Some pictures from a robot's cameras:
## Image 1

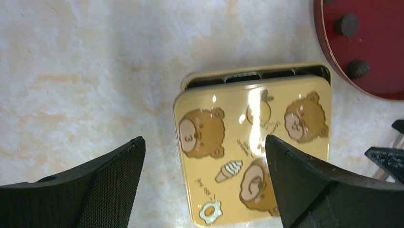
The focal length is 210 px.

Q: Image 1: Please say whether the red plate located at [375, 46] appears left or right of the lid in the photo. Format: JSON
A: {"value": "right"}
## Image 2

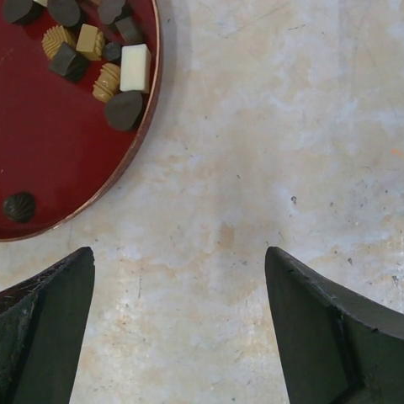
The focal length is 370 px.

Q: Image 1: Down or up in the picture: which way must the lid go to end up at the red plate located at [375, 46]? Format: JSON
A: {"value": "up"}
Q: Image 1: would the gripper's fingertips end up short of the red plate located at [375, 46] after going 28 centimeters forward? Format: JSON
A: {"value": false}
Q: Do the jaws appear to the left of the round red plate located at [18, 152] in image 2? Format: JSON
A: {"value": false}
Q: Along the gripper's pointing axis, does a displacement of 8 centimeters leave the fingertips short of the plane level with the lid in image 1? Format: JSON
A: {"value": false}
